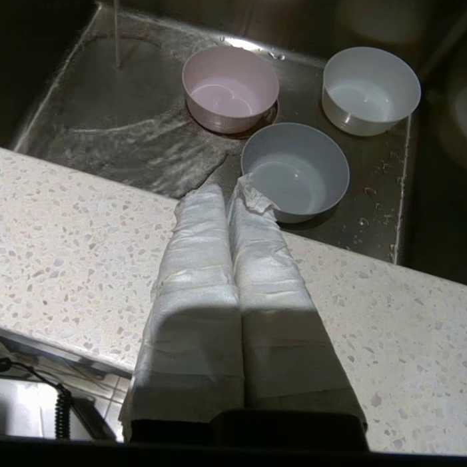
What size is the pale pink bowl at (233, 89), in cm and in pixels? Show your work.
Real span ≈ 11.7 cm
Opposite edges: (185, 89), (278, 89)
Span in pixels = 278 - 185 = 93 px
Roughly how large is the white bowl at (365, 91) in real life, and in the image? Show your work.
Real span ≈ 11.2 cm
Opposite edges: (323, 88), (420, 95)
Span in pixels = √((420 - 323)² + (95 - 88)²) = 97 px
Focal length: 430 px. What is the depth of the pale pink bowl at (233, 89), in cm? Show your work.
Distance = focal length × real span / span in pixels = 430 × 11.7 / 93 = 54.1 cm
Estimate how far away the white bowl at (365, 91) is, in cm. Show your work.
Distance = focal length × real span / span in pixels = 430 × 11.2 / 97 = 49.6 cm
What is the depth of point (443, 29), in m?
0.501
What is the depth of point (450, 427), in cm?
19.9
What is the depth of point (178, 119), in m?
0.545
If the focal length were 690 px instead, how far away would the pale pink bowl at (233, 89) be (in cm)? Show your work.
Distance = focal length × real span / span in pixels = 690 × 11.7 / 93 = 86.8 cm
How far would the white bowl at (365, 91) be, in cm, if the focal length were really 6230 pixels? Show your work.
Distance = focal length × real span / span in pixels = 6230 × 11.2 / 97 = 719.3 cm
